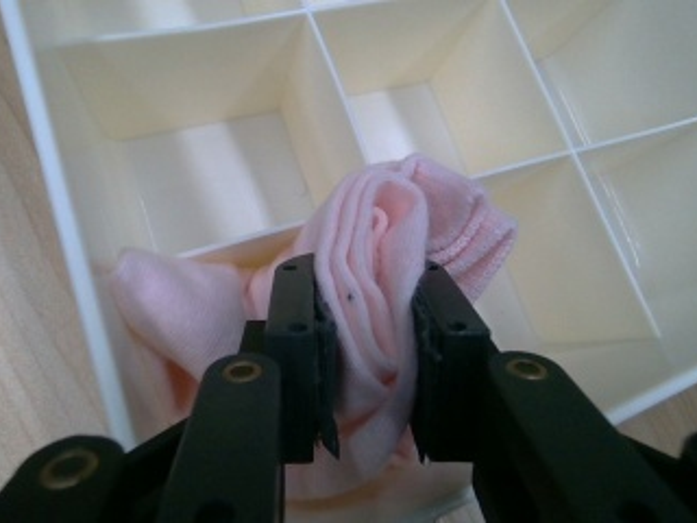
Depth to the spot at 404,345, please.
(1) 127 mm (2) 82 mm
2
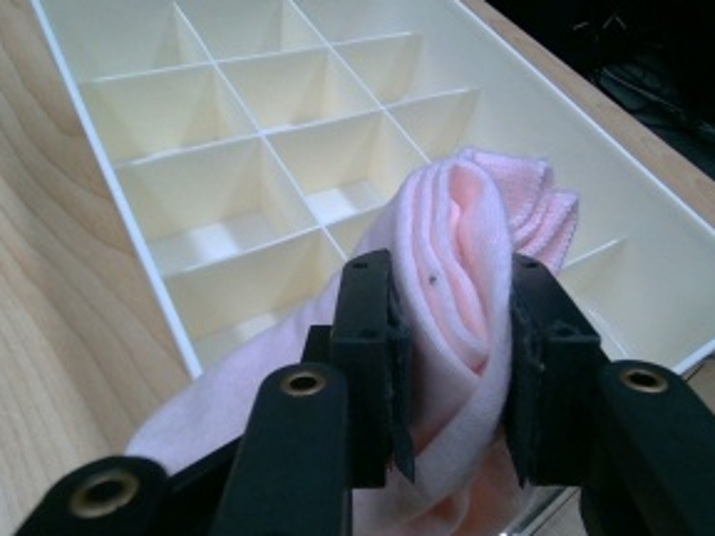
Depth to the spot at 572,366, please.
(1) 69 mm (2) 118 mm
1
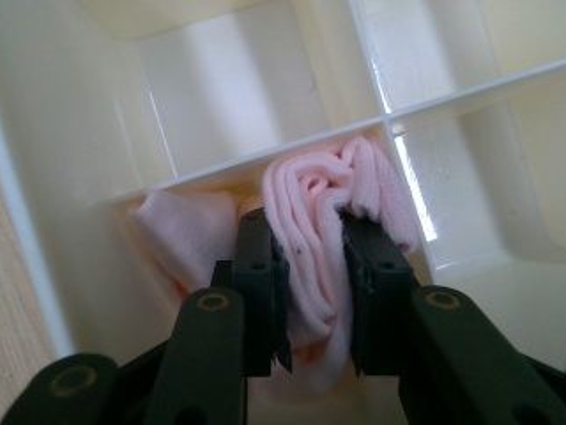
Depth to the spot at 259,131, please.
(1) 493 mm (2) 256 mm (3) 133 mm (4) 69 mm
3
